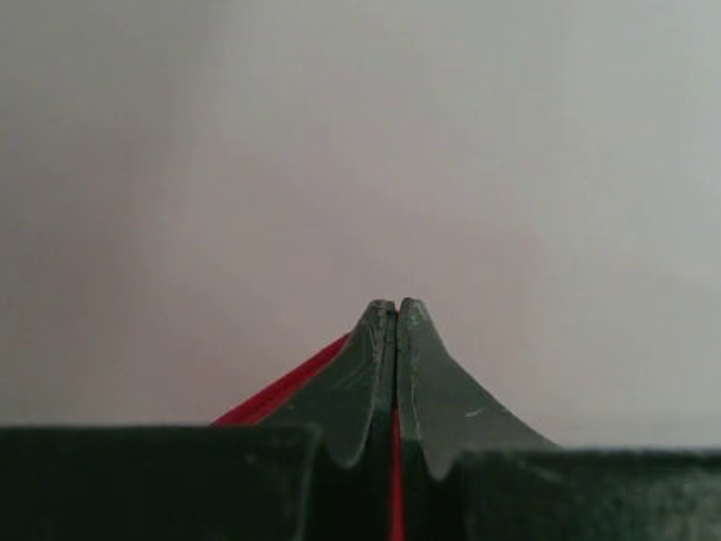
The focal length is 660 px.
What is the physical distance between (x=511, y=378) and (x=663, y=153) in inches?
10.19

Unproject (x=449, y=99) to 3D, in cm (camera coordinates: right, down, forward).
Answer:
(6.5, -12.4, 46.8)

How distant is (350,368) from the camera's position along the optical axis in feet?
0.335

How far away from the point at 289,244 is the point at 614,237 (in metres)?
0.277

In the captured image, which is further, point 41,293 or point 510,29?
point 41,293

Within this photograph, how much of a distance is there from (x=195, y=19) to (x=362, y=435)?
40.3 centimetres

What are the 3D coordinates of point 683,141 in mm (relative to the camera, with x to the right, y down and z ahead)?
(259, -103, 507)

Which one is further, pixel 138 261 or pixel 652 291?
pixel 652 291

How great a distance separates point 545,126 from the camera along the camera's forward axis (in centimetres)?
48.7

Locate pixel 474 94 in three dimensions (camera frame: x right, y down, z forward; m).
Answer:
(0.083, -0.128, 0.467)

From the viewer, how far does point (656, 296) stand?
602 mm

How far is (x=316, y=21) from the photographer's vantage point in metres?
0.427

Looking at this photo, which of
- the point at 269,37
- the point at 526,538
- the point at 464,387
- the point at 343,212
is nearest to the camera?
the point at 526,538

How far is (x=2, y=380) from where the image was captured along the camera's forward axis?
1.915ft

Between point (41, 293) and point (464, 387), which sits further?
point (41, 293)

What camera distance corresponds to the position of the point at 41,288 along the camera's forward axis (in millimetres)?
531

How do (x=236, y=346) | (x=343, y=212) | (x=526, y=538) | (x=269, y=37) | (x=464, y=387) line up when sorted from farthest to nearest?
(x=236, y=346) > (x=343, y=212) > (x=269, y=37) > (x=464, y=387) > (x=526, y=538)

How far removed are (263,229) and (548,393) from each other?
1.125 ft

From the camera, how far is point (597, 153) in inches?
19.90

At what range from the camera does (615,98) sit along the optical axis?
0.479 m

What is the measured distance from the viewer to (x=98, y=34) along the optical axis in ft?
1.378

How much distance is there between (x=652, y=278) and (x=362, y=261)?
269 millimetres

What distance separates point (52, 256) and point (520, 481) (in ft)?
1.775
